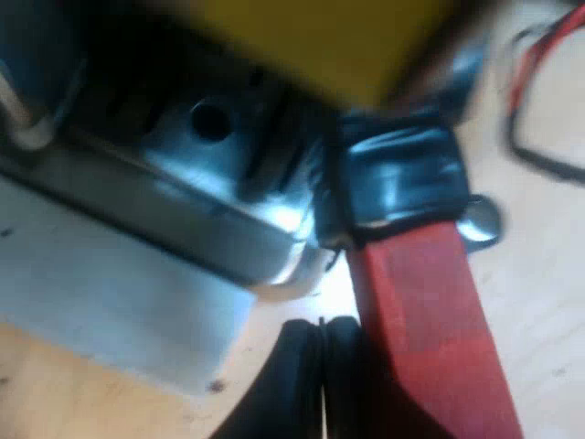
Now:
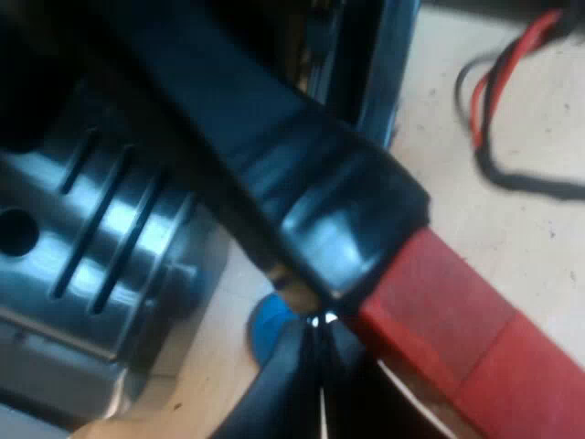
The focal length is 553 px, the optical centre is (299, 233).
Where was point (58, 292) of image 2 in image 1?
[248, 176]
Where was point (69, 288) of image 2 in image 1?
[256, 174]
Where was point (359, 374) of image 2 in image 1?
on the gripper
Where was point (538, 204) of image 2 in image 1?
out of view
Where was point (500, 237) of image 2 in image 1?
out of view
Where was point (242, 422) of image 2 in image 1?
on the gripper
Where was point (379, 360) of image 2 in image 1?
on the gripper
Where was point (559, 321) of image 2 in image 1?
out of view
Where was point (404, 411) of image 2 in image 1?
on the gripper
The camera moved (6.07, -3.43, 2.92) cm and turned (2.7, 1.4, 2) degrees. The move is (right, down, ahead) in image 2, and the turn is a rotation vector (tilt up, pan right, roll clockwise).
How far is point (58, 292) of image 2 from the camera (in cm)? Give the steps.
Match in image 1: (248, 176)
Lens distortion: small
Corrected for the turn = (248, 176) rotated by (-2.7, -1.4, -2) degrees = (233, 204)
Parallax in x = 233 − 58 = 175 px
Pixels from centre = 233 − 299 = -66 px
Depth = (focal length × move right − pixels from centre × move ahead) ÷ parallax = (553 × 6.07 − (-66) × 2.92) ÷ 175 = (3356.71 − (-192.72)) ÷ 175 = 3549.43 ÷ 175 = 20.3 cm
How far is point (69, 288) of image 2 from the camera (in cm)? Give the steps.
Match in image 1: (256, 174)
Lens distortion: small
Corrected for the turn = (256, 174) rotated by (-2.7, -1.4, -2) degrees = (241, 202)
Parallax in x = 241 − 69 = 172 px
Pixels from centre = 241 − 299 = -58 px
Depth = (focal length × move right − pixels from centre × move ahead) ÷ parallax = (553 × 6.07 − (-58) × 2.92) ÷ 172 = (3356.71 − (-169.36)) ÷ 172 = 3526.07 ÷ 172 = 20.5 cm
